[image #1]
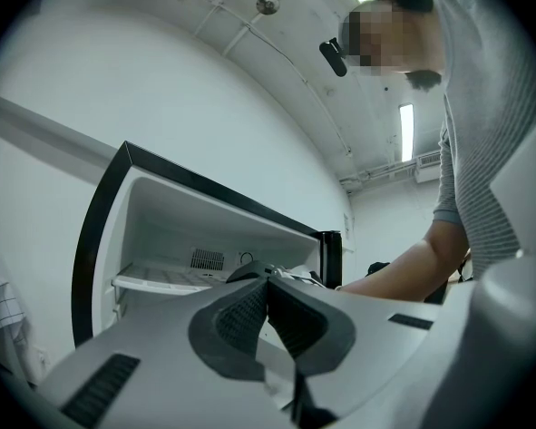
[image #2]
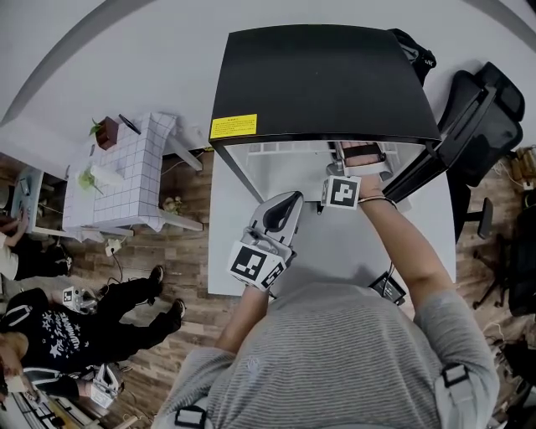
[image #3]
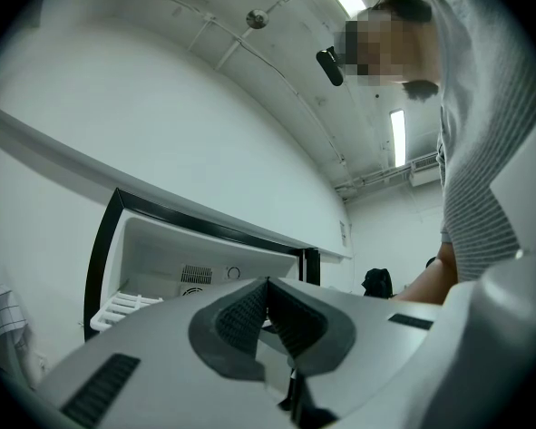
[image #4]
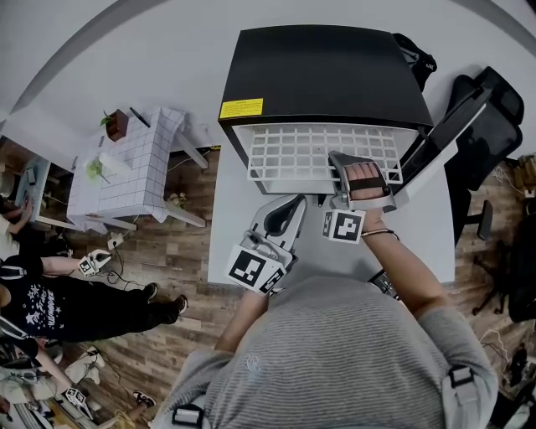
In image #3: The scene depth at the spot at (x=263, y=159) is 4.3 feet.
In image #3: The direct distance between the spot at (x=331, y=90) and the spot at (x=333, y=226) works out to 7.4 feet.
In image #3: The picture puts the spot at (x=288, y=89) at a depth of 4.3 feet.
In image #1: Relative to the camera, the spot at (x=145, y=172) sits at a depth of 0.4 feet.
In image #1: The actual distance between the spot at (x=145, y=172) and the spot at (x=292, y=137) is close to 6.2 feet.
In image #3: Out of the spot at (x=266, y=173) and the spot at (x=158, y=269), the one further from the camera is the spot at (x=266, y=173).
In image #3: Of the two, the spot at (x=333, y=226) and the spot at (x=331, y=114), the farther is the spot at (x=333, y=226).
